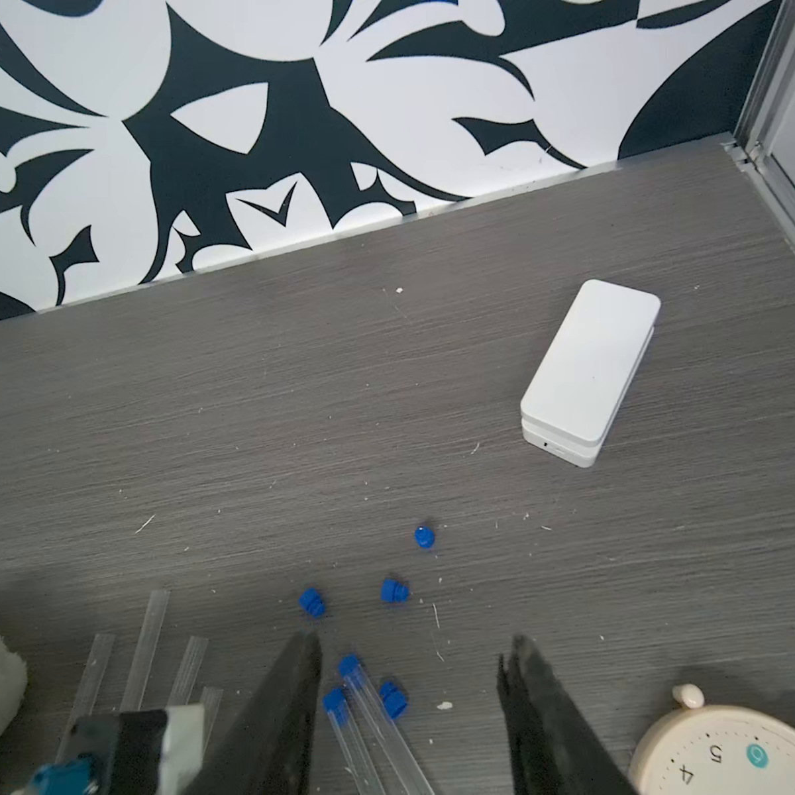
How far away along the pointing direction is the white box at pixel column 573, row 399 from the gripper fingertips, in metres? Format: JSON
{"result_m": 0.257}
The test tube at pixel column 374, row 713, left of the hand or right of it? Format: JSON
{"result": "left"}
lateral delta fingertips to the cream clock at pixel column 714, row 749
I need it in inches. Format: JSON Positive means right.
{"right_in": 6.6}
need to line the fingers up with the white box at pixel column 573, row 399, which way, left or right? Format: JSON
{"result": "right"}
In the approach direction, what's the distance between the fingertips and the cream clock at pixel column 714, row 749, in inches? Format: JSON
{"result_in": 3.4}
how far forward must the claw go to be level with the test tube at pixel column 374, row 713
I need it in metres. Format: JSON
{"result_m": 0.139}
